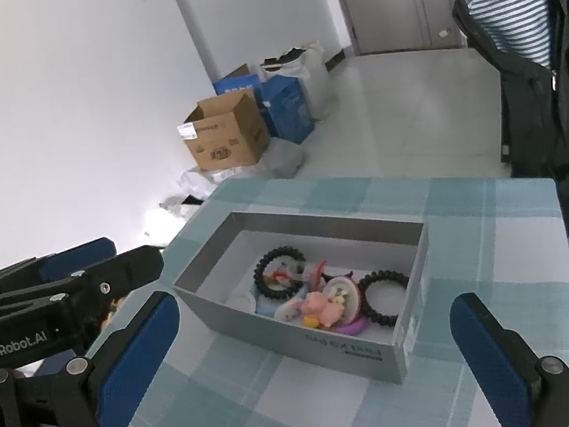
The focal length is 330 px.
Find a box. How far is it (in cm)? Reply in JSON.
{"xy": [226, 132], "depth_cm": 107.0}
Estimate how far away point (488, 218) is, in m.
0.277
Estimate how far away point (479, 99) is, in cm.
133.6
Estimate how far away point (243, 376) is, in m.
0.224
